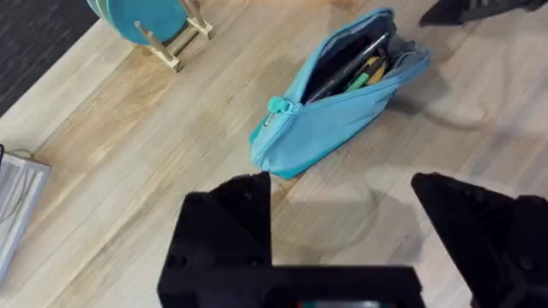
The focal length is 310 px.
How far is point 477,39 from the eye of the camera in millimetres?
404

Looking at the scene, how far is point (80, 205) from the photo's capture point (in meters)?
0.422

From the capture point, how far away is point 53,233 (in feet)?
1.372

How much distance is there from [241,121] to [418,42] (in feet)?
0.846

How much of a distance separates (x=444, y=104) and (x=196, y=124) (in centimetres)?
32.3

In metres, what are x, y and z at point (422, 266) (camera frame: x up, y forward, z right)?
(-0.124, 0.353, 0.171)

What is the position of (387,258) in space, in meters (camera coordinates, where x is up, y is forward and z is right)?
(-0.117, 0.359, 0.133)

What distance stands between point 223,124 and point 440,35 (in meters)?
0.311

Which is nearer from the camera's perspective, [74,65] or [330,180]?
[330,180]

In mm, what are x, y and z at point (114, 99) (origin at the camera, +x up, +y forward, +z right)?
(83, 453, -228)

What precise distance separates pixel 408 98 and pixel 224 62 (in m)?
0.253

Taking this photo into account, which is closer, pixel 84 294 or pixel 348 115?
pixel 348 115

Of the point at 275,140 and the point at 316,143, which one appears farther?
the point at 316,143

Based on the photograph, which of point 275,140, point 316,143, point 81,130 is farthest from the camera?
point 81,130

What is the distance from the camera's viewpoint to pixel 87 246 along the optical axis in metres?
0.408

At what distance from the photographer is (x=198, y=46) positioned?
1.493 ft

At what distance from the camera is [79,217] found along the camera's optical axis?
41.8 centimetres

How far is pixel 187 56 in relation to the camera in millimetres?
453

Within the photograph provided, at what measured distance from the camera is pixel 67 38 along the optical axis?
1.554 meters

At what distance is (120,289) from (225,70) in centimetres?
31.8

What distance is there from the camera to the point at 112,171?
0.428 metres

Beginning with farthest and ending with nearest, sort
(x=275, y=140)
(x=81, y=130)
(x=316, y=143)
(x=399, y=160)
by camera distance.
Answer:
(x=81, y=130), (x=399, y=160), (x=316, y=143), (x=275, y=140)

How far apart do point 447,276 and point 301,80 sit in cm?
26.9
